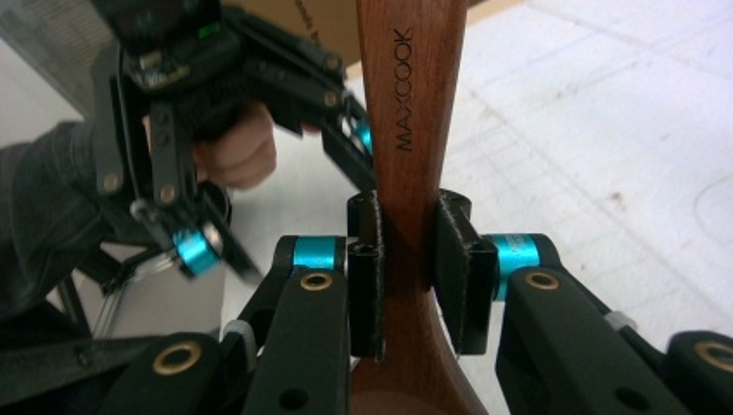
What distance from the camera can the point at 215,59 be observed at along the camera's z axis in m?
0.168

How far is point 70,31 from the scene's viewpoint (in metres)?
2.091

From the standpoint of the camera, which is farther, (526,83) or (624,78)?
(526,83)

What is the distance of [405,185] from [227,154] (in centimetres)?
14.8

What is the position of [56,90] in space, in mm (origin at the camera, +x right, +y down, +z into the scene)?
(-1859, -692, 2228)

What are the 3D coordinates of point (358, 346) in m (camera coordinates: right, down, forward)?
(-0.002, 0.029, 0.078)

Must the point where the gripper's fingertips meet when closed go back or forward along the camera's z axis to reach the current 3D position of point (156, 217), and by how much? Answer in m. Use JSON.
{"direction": "forward", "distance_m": 0.029}

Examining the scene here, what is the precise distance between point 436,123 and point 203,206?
0.334 ft

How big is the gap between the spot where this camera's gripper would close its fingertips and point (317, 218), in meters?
0.191

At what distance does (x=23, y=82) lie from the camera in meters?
2.123

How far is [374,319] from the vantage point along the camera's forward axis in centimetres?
7.6

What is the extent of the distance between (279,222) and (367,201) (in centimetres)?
23.1

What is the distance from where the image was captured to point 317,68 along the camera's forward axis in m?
0.175

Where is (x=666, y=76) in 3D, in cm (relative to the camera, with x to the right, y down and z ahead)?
(21.1, -9.2, 26.3)

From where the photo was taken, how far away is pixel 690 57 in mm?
267

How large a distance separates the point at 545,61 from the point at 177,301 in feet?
4.625

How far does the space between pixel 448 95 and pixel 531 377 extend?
5.5 cm

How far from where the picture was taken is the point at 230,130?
0.665 feet

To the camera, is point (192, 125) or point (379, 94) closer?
point (379, 94)

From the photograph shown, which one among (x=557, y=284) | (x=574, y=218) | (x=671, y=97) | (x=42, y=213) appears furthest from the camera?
(x=42, y=213)

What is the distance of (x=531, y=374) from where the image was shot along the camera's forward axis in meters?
0.062

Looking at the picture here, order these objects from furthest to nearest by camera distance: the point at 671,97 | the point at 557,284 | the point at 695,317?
the point at 671,97, the point at 695,317, the point at 557,284

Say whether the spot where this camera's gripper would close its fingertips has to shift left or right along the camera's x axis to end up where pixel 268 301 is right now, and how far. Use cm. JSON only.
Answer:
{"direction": "left", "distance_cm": 2.8}

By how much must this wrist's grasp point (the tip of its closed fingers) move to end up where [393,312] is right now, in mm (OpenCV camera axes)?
(-2, 19, -21)

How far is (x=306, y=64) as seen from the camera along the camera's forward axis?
0.578 ft

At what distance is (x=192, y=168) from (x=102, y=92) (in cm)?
5.4

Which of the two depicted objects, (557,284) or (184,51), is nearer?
(557,284)
